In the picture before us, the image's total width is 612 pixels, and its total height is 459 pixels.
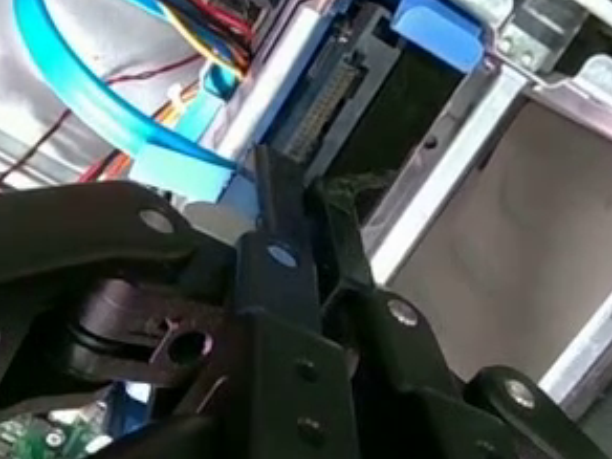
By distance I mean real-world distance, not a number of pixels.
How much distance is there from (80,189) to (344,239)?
0.046 meters

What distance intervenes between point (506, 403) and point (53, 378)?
2.41 inches

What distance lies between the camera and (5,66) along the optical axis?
30.1cm

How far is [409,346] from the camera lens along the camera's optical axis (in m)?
0.115

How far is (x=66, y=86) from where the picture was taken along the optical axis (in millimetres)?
143

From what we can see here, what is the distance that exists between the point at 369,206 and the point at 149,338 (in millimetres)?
75

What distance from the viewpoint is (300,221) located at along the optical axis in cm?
13.3

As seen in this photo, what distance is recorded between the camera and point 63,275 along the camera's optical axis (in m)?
0.095

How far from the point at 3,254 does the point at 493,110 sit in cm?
10.6

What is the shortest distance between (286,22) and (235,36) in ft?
0.124

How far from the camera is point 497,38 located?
16.0 centimetres

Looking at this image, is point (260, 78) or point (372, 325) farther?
point (260, 78)

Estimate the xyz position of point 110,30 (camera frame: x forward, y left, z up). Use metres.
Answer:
(0.299, 0.072, 0.072)

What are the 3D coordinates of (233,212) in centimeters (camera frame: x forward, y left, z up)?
(13.2, 1.2, 0.3)

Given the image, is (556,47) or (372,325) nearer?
(372,325)

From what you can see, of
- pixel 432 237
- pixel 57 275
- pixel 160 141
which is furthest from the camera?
pixel 432 237

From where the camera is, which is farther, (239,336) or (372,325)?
(372,325)

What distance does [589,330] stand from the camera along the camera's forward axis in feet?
0.555

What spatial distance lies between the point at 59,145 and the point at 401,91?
189mm

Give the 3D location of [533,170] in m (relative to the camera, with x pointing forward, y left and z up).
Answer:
(0.268, -0.071, 0.018)

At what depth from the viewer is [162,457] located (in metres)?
0.080

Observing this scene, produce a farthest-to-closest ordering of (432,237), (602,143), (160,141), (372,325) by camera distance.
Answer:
(432,237) > (602,143) > (160,141) > (372,325)

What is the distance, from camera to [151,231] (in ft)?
0.357
